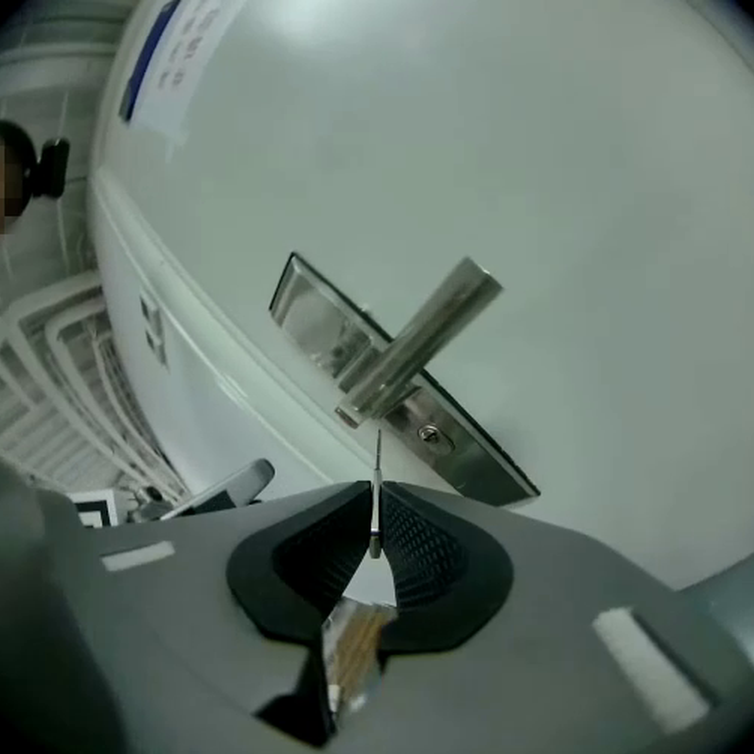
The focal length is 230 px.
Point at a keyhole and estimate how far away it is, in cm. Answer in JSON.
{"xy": [427, 434], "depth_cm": 20.6}
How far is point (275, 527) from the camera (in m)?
0.062
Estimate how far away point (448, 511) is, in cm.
7.6
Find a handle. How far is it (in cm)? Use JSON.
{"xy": [419, 344], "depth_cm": 10.9}
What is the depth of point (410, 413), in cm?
20.0
